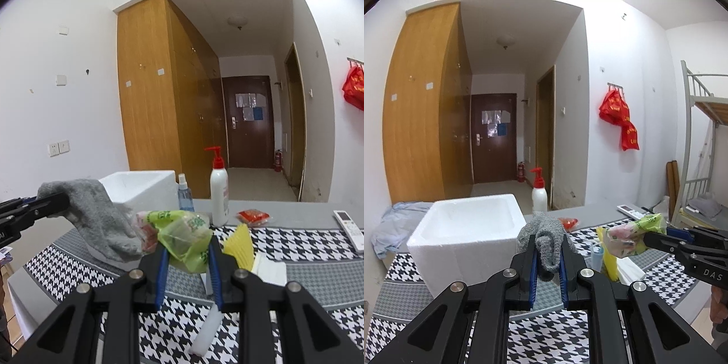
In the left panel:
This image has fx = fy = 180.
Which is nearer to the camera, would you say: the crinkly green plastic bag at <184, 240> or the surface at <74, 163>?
the crinkly green plastic bag at <184, 240>
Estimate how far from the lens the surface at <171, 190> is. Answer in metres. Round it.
0.38 m or so.
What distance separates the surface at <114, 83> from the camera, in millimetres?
Estimated at 1485 mm.
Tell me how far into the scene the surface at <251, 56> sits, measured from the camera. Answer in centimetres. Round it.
Maybe 293 cm.
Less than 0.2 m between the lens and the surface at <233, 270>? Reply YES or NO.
YES
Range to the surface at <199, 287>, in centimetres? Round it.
It's about 27 cm away.
